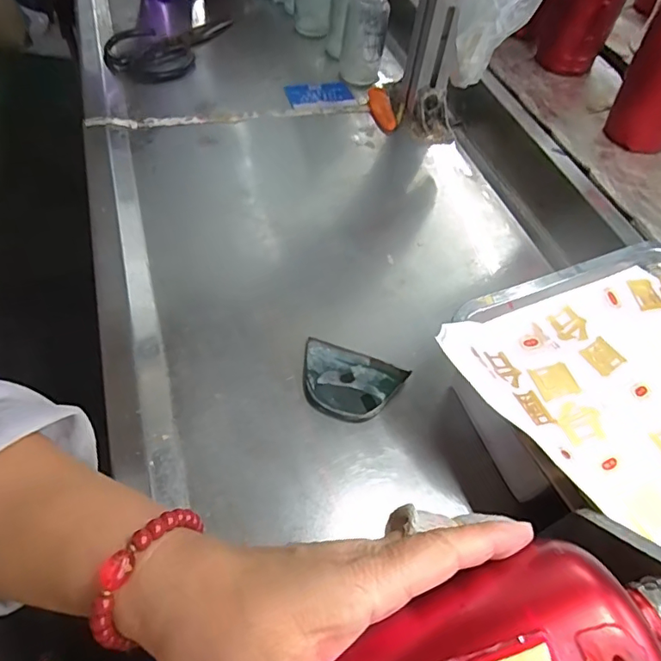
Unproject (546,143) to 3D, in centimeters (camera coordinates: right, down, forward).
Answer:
(23.8, -20.6, 56.2)

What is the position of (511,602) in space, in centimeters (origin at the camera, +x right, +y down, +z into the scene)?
(7.1, 10.7, 20.0)

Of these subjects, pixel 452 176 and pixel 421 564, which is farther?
pixel 452 176

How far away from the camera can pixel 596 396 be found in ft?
1.171

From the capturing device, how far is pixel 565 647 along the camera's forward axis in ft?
0.580

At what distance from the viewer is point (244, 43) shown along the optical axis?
73.4 centimetres

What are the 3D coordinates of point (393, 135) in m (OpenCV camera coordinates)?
(0.076, -0.235, 0.616)

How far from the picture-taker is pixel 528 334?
381 millimetres

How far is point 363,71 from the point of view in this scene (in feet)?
2.210

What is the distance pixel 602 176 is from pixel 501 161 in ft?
0.353

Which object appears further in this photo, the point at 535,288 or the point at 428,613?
the point at 535,288

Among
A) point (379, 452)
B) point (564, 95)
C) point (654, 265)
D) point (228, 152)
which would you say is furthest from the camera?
point (564, 95)

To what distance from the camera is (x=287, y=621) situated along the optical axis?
0.565ft

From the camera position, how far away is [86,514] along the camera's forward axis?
0.702 feet

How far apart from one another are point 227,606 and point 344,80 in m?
0.666

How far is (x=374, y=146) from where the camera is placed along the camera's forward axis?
2.031ft

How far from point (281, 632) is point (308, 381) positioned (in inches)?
8.84

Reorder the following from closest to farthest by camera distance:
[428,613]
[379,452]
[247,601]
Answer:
[247,601], [428,613], [379,452]

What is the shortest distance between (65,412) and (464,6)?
43.3 cm

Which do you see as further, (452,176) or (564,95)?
(564,95)

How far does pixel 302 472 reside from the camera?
351mm

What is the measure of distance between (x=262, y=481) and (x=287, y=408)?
56mm

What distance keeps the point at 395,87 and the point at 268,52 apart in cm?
20.3
